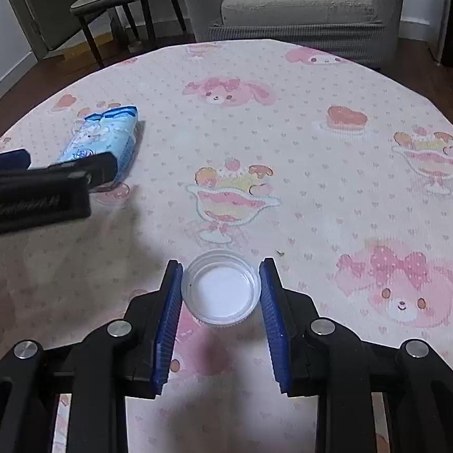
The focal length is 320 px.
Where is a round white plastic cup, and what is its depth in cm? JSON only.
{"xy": [219, 285], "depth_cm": 12.6}
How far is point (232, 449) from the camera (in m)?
0.101
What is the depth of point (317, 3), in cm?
80.6
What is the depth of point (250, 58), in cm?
29.4
